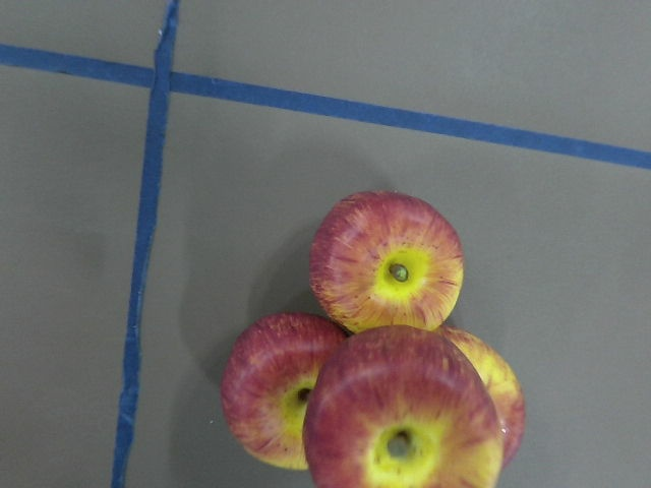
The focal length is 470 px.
### What's the distance from my viewpoint to the top apple near [400, 423]?
18.2 cm.

### From the camera's point of view, is the spot at pixel [274, 73] more than 57 cm away? (yes/no)
No.

### Camera-to-spot at pixel [255, 414] range?
22.6 cm.

